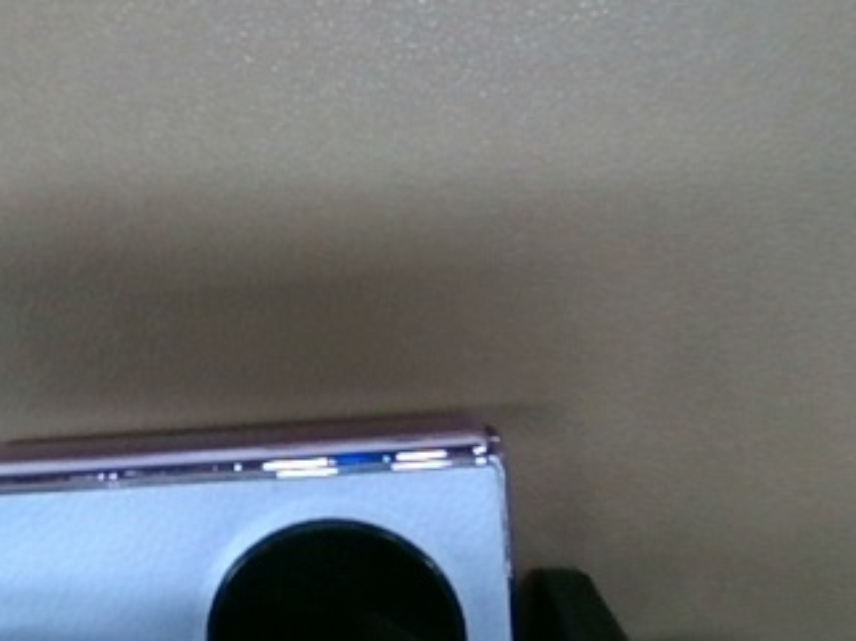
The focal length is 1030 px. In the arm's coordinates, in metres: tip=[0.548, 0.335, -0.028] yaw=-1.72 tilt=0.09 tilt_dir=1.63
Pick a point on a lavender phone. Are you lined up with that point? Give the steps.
Lavender phone: at (78, 639)
Where the gripper would land: (230, 584)
Gap right in the image ≈ -0.013 m
Gap up in the image ≈ 0.011 m (as if seen from straight overhead; perspective puts the point's pixel below the landing spot)
Image right, in the arm's axes = (cos(yaw), sin(yaw)) = (cos(-1.72), sin(-1.72)) = (-0.149, -0.989)
Image up, in the arm's axes = (-sin(yaw), cos(yaw)) = (0.989, -0.149)
Move = gap right × image right + gap up × image up = -0.013 × (-0.149, -0.989) + 0.011 × (0.989, -0.149) = (0.013, 0.011) m
Goal = tip + move = (0.548, 0.335) + (0.013, 0.011) = (0.561, 0.346) m
Length of the move = √(0.013² + 0.011²) = 0.017 m
Lined up (within 0.02 m)? 0.017 < 0.02, so yes
